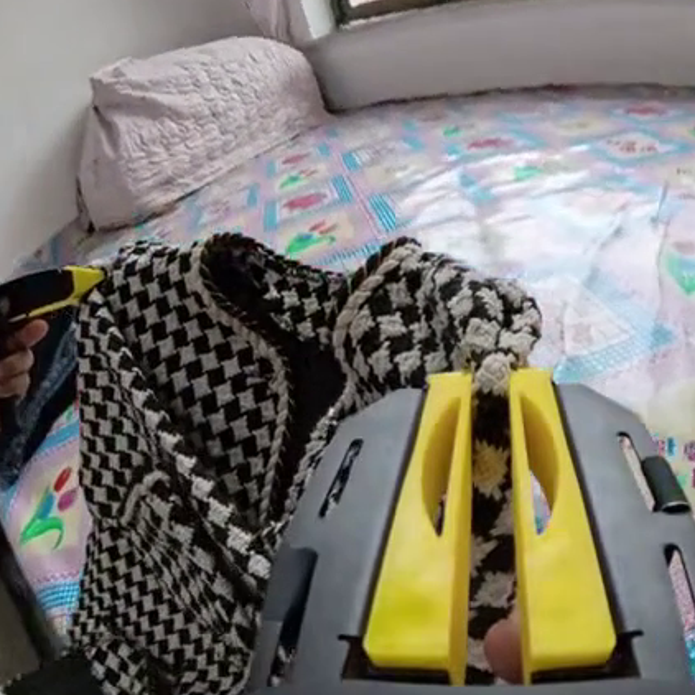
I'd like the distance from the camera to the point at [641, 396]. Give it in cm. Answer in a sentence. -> The point at [641, 396] sits about 42.0 cm away.
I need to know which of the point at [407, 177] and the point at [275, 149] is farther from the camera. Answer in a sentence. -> The point at [275, 149] is the more distant one.
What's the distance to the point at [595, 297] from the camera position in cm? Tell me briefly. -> Estimated at 57.3 cm.
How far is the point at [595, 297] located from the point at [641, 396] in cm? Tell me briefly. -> 19.9 cm or so.
